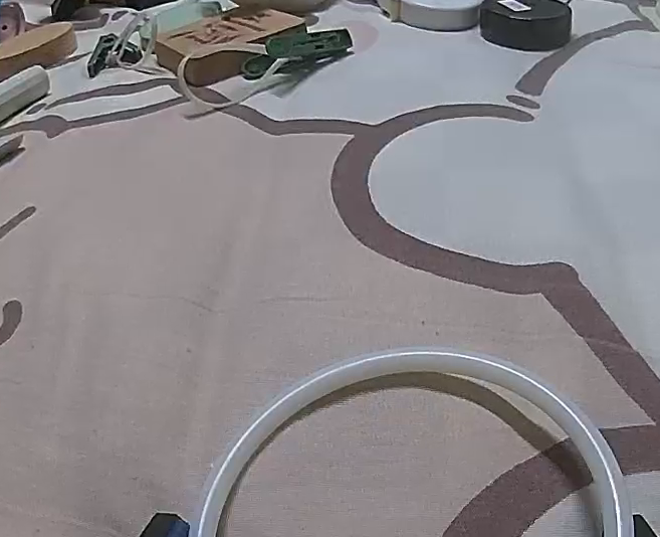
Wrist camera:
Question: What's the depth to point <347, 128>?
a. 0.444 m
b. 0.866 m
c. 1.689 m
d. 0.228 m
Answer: d. 0.228 m

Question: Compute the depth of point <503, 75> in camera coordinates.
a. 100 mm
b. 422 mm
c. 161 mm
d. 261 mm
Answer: d. 261 mm

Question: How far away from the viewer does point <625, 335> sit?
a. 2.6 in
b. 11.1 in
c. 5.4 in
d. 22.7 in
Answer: c. 5.4 in

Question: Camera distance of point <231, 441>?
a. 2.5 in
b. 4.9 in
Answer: b. 4.9 in

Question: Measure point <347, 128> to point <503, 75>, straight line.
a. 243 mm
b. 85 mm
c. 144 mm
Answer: b. 85 mm

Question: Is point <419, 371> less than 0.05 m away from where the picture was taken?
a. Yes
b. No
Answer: b. No

